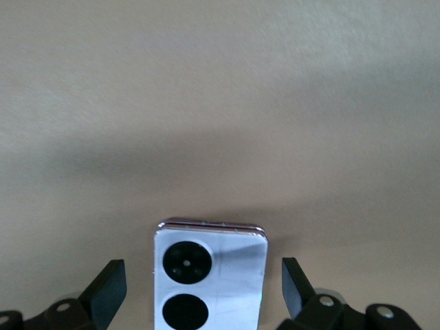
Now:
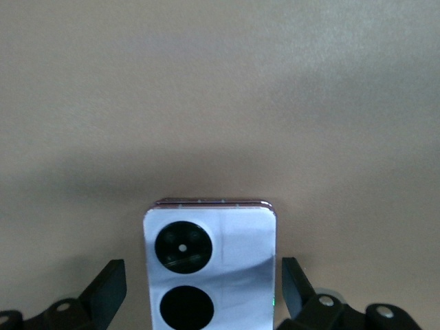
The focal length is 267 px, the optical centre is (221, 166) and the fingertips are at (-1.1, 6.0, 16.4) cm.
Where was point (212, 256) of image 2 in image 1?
[210, 271]
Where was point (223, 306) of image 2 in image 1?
[216, 313]
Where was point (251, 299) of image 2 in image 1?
[242, 308]
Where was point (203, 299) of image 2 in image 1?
[200, 305]
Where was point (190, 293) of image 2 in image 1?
[189, 300]
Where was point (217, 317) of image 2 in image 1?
[211, 321]
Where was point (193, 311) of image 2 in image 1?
[191, 315]
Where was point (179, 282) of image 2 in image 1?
[181, 291]
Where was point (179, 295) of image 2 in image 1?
[180, 301]
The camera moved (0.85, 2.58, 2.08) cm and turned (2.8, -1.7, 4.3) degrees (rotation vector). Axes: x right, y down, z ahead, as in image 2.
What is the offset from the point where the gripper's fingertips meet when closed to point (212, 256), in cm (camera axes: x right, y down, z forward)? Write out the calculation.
In image 1: (210, 271)
Lens distortion: small
With the camera's turn undone = (210, 271) rotated by (-2.8, 1.7, -4.3) degrees = (226, 287)
Parallax in y = 287 − 256 = 31 px
Pixels from centre = 287 − 166 = 121 px
Depth = (focal length × move down − pixels from centre × move ahead) ÷ parallax = (267 × 2.58 − 121 × 2.08) ÷ 31 = (688.86 − 251.68) ÷ 31 = 437.18 ÷ 31 = 14.1 cm
Right of the camera = (x − centre x) × depth ÷ focal length = (212 − 221) × 14.1 ÷ 267 = -0.5 cm
Down from the camera = (y − centre y) × depth ÷ focal length = (256 − 166) × 14.1 ÷ 267 = 4.8 cm
Offset = (right, down, depth) − fingertips = (-0.5, 4.8, 14.1) − (-1.1, 6.0, 16.4) = (0.6, -1.2, -2.3) cm
Between the fingers? maybe
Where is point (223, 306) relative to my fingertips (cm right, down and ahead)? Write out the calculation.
In image 1: (216, 313)
Lens distortion: small
With the camera's turn undone = (216, 313) rotated by (-2.8, 1.7, -4.3) degrees = (236, 330)
Parallax in y = 330 − 306 = 24 px
Pixels from centre = 330 − 166 = 164 px
Depth = (focal length × move down − pixels from centre × move ahead) ÷ parallax = (267 × 2.58 − 164 × 2.08) ÷ 24 = (688.86 − 341.12) ÷ 24 = 347.74 ÷ 24 = 14.5 cm
Right of the camera = (x − centre x) × depth ÷ focal length = (223 − 221) × 14.5 ÷ 267 = 0.1 cm
Down from the camera = (y − centre y) × depth ÷ focal length = (306 − 166) × 14.5 ÷ 267 = 7.6 cm
Offset = (right, down, depth) − fingertips = (0.1, 7.6, 14.5) − (-1.1, 6.0, 16.4) = (1.2, 1.6, -1.9) cm
Between the fingers? maybe
